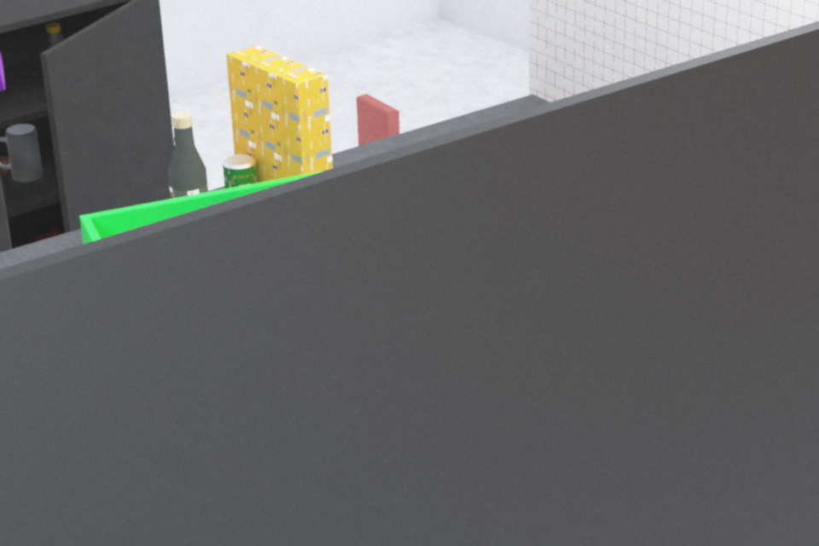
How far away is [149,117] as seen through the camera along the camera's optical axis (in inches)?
138.93

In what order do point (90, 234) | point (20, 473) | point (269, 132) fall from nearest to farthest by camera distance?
point (20, 473) → point (90, 234) → point (269, 132)

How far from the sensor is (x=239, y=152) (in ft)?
8.762

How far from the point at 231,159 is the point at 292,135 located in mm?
134

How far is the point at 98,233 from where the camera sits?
2.373m

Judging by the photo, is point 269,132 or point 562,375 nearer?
point 562,375

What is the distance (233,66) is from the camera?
8.527 feet

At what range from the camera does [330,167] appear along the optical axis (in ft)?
8.469

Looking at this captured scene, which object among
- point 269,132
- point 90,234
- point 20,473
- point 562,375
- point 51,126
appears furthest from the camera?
point 51,126

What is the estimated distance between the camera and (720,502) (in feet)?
7.289

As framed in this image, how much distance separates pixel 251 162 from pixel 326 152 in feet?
0.423

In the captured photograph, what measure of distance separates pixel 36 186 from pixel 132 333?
2.097 meters

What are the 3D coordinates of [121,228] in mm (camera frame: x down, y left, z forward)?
(-65, 419, 2383)

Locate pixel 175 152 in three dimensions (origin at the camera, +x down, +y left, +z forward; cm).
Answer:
(-18.8, 36.5, 255.0)

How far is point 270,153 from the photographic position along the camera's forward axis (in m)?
2.599

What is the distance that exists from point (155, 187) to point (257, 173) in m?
1.000

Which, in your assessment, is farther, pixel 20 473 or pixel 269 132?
pixel 269 132

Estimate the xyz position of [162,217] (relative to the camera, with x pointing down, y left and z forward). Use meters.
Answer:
(-0.082, 0.362, 2.400)

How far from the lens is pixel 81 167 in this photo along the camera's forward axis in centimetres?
331.4

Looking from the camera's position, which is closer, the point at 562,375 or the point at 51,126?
the point at 562,375

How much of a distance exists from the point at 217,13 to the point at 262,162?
10.309ft

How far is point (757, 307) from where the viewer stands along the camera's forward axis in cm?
210.6

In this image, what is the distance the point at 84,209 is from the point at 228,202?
1.837 m
